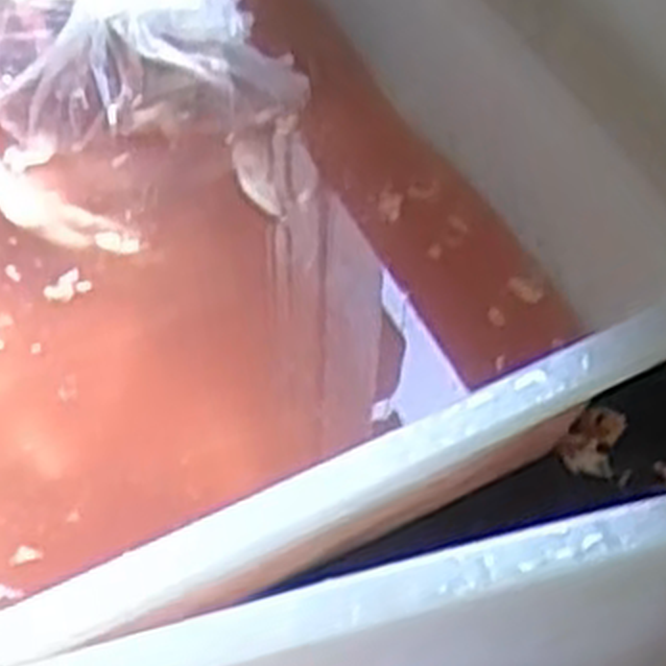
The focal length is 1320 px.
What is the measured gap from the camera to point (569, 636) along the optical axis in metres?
0.51

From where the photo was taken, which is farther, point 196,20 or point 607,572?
point 196,20

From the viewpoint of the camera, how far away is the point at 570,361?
21.95 inches

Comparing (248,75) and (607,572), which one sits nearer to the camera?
(607,572)

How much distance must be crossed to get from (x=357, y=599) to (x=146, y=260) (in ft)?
0.85

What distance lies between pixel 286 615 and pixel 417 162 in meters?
0.28

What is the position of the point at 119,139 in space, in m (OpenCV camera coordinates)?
(-0.115, -0.104, 0.705)

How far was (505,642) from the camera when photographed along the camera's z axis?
0.51 metres

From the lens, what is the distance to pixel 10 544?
603mm

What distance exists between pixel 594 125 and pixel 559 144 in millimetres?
20

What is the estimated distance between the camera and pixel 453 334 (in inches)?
26.37

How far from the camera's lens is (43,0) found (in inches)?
27.49

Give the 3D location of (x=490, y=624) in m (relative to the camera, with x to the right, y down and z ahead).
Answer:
(0.060, 0.112, 0.510)

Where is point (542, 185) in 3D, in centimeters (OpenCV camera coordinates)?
(10.3, -7.3, 65.9)

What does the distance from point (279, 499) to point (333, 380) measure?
0.438ft

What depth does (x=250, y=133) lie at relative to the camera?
0.71 meters

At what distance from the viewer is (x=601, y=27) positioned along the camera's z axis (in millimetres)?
614

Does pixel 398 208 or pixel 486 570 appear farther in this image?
pixel 398 208

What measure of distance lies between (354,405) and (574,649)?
18.3 centimetres

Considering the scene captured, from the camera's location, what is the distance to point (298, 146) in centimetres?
71.4

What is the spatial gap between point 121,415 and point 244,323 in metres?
0.08
